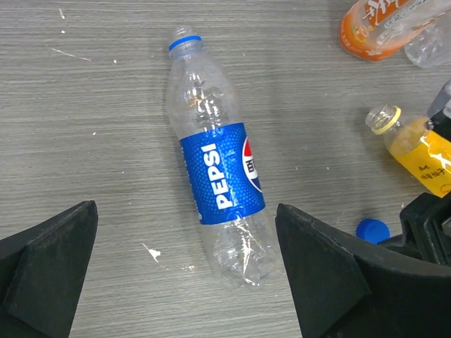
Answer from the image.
[request] If you crop this photo a little at a time from the top edge, which of the pepsi bottle @ <202, 102> or the blue cap @ <371, 229> gets cut off first?
(A) the pepsi bottle
(B) the blue cap
[reply] A
[request] If the items were numbered upward starting from the bottom of the picture, which of the pepsi bottle @ <202, 102> or the yellow bottle @ <435, 161> gets the larger number?
(A) the pepsi bottle
(B) the yellow bottle
[reply] A
[request] Looking from the camera, where would a wedge on the blue cap @ <371, 229> stop it from drifting sideways into the pepsi bottle @ <202, 102>, left or right?
(A) left
(B) right
[reply] A
[request] As the camera sees it, on which side, left or right, is the yellow bottle @ <435, 161> free to be touched without a sideways swipe also catching the pepsi bottle @ <202, 102>?
(A) left
(B) right
[reply] B
